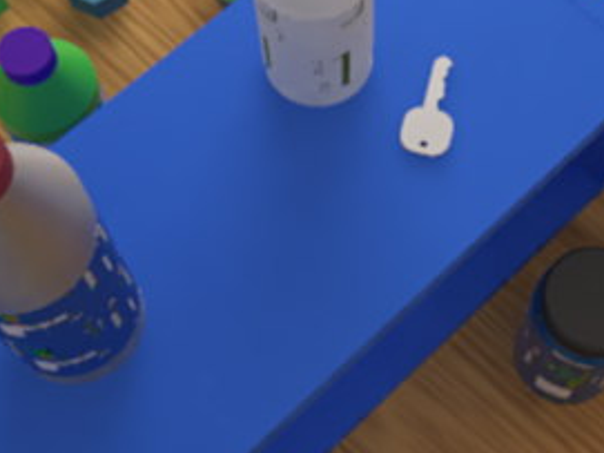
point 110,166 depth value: 58.7 cm
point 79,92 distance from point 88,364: 20.4 cm
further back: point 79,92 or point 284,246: point 79,92
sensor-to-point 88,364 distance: 52.6 cm
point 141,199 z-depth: 58.0 cm
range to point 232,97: 59.8 cm
